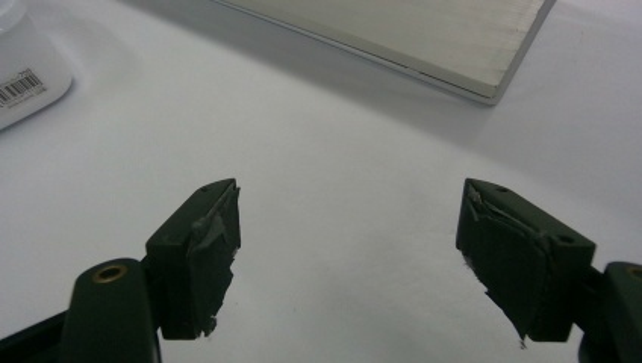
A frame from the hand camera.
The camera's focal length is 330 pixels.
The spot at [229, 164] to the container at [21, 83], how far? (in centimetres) 15.2 centimetres
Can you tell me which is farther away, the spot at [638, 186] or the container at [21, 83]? the container at [21, 83]
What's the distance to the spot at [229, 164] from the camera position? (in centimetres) 20.2 centimetres
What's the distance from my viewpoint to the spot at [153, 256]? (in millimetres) 66 millimetres
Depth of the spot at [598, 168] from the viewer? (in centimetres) 18.9 centimetres
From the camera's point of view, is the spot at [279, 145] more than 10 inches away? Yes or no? no
